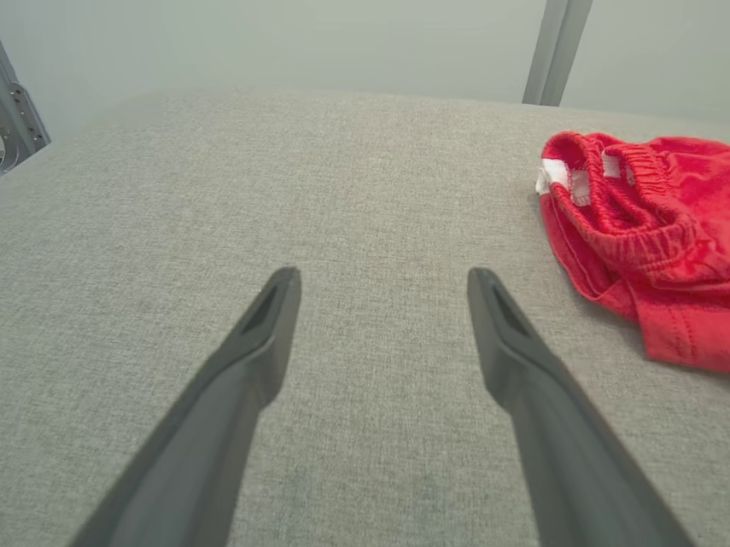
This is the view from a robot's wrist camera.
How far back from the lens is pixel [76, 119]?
about 83 centimetres
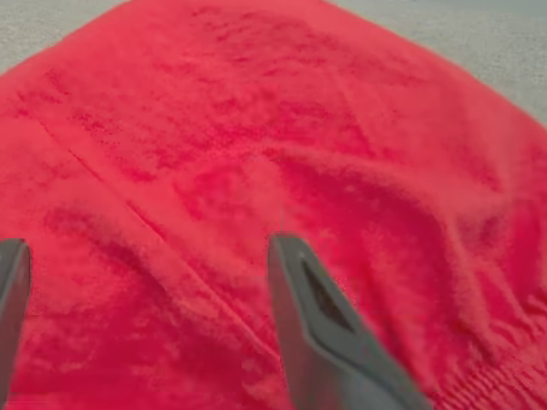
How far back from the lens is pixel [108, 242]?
about 16 centimetres
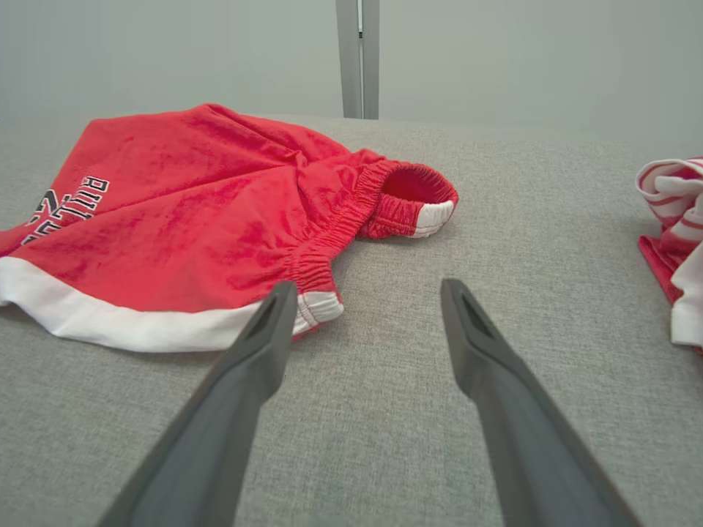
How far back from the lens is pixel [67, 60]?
about 77 centimetres
